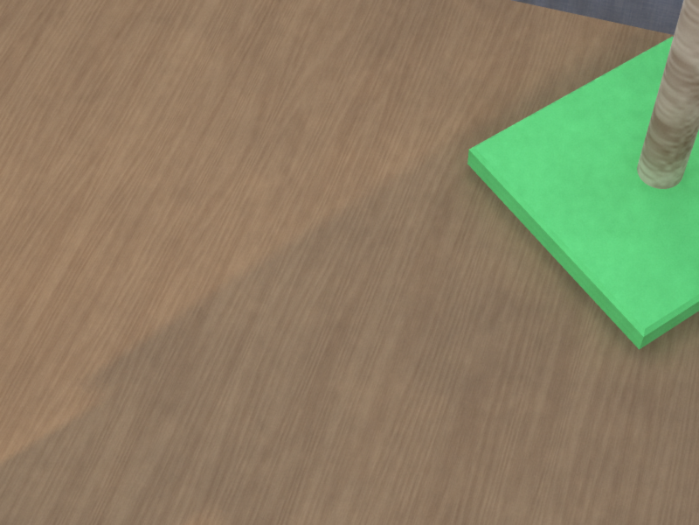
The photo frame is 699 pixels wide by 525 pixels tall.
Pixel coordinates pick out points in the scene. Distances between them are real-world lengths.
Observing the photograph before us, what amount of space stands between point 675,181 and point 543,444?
0.139 metres

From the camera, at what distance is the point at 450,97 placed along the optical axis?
0.587 metres

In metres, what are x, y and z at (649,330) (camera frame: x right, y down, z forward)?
(0.127, 0.029, 0.495)

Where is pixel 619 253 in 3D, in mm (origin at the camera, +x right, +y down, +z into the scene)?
(119, -4, 515)

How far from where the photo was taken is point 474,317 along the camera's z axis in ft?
1.696

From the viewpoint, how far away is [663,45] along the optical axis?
582mm

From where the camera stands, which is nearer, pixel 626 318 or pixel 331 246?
pixel 626 318

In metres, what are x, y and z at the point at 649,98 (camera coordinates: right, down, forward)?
(0.144, -0.079, 0.563)

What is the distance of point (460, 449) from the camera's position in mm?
482

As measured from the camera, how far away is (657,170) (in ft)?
1.719

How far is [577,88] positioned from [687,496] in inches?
8.14

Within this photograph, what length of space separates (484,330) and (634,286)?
67 mm

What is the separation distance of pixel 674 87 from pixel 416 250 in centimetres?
13.5

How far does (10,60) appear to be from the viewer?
611 millimetres

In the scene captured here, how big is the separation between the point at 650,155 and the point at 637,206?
0.024 meters

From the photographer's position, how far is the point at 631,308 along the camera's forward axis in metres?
0.499

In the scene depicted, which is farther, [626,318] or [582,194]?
[582,194]

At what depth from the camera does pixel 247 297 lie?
0.526m

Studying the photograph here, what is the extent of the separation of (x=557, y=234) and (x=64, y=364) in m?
0.224

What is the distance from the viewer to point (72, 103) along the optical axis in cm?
59.3
